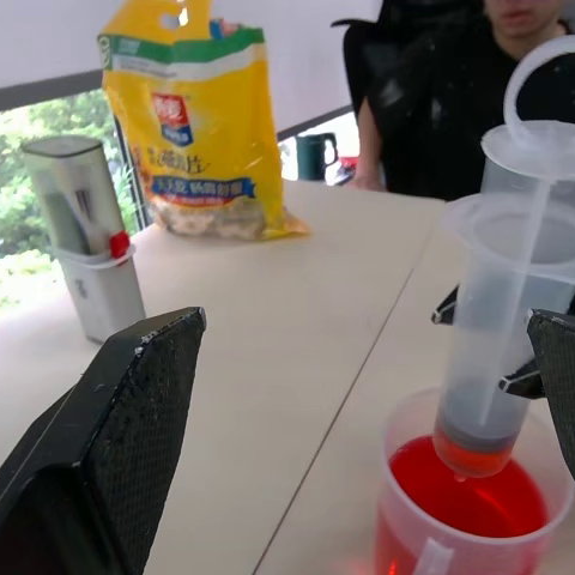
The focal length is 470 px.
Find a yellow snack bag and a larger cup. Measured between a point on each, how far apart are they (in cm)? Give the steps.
Yellow snack bag: pixel (188, 92), depth ≈ 51.0 cm
Larger cup: pixel (441, 550), depth ≈ 20.2 cm
Difference across the image ≈ 38.2 cm
Depth difference = 51.0 - 20.2 = 30.8 cm
Distance = √(difference across the image² + depth difference²) = √(38.2² + 30.8²) = 49.1 cm
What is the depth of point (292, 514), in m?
0.313
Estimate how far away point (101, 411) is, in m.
0.062
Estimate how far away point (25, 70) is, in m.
0.659
